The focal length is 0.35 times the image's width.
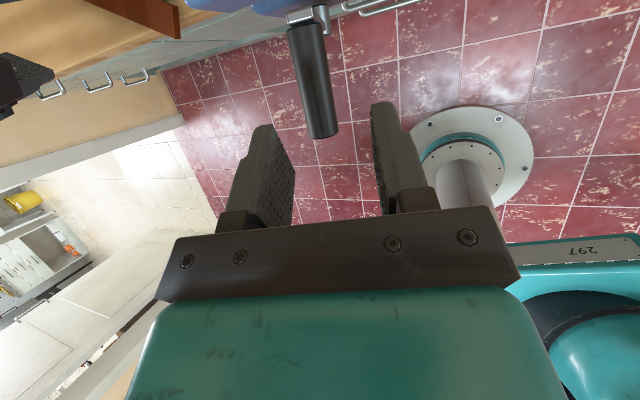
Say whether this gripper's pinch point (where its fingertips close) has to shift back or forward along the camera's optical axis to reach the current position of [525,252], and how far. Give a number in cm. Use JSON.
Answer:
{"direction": "forward", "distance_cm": 29.8}

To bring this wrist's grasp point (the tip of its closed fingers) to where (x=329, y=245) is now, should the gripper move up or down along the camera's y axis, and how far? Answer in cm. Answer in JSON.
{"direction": "down", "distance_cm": 4.3}

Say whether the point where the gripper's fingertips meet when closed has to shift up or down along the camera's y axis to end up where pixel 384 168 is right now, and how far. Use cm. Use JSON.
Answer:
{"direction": "down", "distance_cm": 1.9}

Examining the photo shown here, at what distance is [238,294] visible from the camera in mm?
64

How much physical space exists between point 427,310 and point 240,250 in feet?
0.169

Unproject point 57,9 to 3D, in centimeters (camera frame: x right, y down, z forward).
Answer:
(-41.0, -29.8, 37.4)

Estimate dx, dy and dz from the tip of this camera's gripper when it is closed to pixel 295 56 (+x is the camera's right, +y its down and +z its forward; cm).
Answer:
(-1.8, -5.5, 1.4)

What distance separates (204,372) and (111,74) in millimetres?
1133

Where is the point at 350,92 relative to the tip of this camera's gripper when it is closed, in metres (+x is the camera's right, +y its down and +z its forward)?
(0.141, -0.479, 1.007)

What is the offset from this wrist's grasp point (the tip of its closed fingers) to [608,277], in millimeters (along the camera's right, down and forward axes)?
(421, 144, 225)

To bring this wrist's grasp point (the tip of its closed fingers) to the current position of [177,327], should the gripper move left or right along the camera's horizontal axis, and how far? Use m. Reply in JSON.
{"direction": "left", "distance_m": 0.041}

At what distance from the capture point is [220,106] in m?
1.453

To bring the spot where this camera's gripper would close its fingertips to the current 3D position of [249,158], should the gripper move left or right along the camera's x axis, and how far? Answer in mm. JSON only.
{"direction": "left", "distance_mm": 35}

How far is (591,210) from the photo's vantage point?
1.025 m

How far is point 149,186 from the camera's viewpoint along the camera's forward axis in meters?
2.222

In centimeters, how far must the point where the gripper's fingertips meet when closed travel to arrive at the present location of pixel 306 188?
141.7

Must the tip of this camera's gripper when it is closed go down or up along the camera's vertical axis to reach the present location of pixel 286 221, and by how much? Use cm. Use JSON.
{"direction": "down", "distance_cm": 4.1}

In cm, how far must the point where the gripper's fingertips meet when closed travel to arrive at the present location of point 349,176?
126.5

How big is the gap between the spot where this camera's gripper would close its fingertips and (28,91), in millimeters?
313

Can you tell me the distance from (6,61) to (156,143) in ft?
6.586
